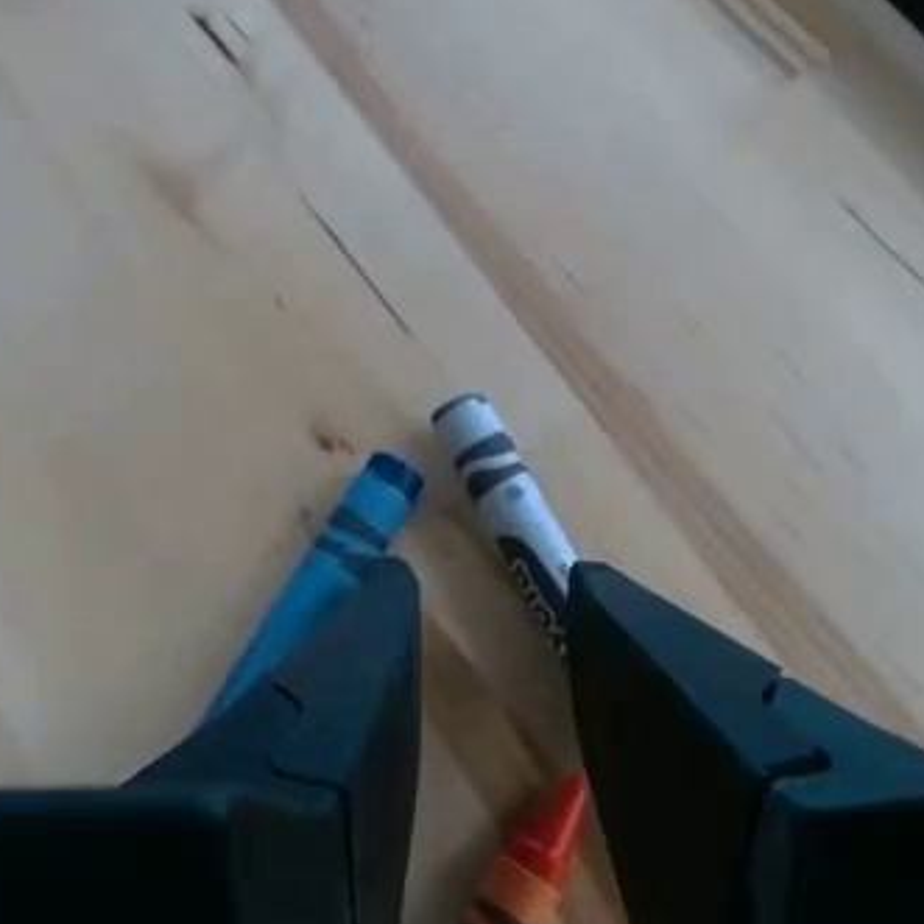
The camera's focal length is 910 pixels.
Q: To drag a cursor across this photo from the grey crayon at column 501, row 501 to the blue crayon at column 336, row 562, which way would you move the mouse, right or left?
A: left
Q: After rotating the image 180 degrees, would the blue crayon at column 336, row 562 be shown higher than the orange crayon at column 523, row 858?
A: no
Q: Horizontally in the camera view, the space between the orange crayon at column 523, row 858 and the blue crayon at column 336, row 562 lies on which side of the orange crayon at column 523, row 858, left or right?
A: left
